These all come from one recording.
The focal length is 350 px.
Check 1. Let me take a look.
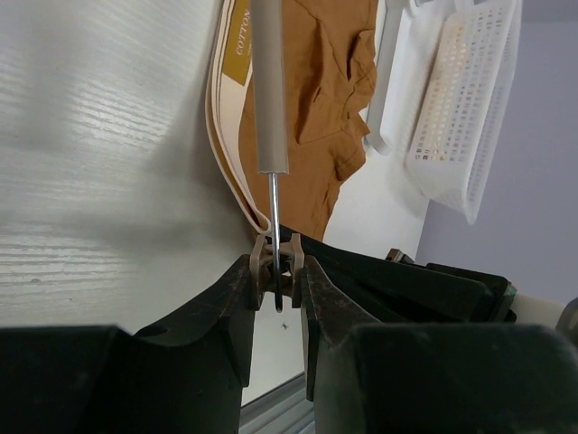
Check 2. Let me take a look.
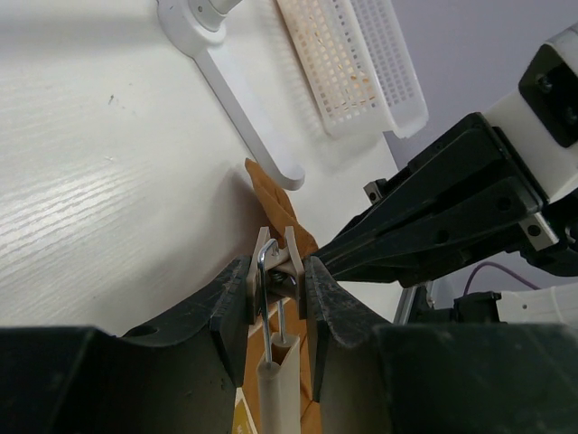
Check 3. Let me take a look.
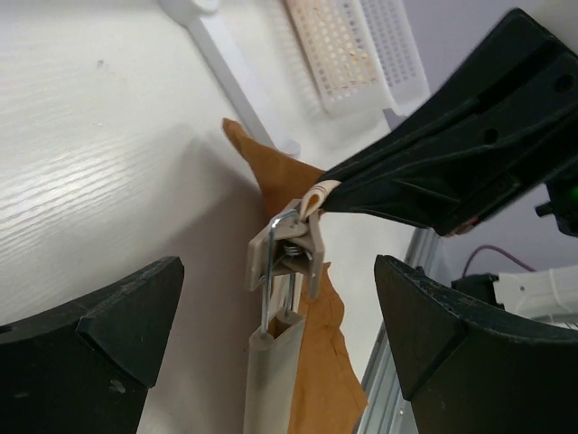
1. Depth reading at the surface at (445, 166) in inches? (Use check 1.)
~20.6 inches
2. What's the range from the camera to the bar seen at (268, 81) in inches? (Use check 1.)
~4.6 inches
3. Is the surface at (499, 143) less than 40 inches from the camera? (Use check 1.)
yes
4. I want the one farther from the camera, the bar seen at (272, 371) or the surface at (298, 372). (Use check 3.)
the surface at (298, 372)
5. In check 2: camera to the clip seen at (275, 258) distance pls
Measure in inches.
~5.7 inches
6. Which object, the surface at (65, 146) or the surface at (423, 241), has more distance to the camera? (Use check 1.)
the surface at (423, 241)
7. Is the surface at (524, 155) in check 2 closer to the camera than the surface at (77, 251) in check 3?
yes
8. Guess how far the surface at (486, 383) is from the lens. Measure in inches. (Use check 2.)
~1.2 inches
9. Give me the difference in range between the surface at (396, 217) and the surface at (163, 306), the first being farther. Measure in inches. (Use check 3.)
~2.6 inches
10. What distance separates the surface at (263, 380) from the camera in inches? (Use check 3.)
~5.9 inches
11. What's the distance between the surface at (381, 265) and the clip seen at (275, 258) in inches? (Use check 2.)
~3.8 inches
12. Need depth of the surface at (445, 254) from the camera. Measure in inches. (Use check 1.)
~32.3 inches
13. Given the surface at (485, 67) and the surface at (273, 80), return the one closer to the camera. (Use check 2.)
the surface at (273, 80)
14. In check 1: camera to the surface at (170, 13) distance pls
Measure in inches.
~7.2 inches
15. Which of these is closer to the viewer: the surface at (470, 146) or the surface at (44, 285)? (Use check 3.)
the surface at (470, 146)
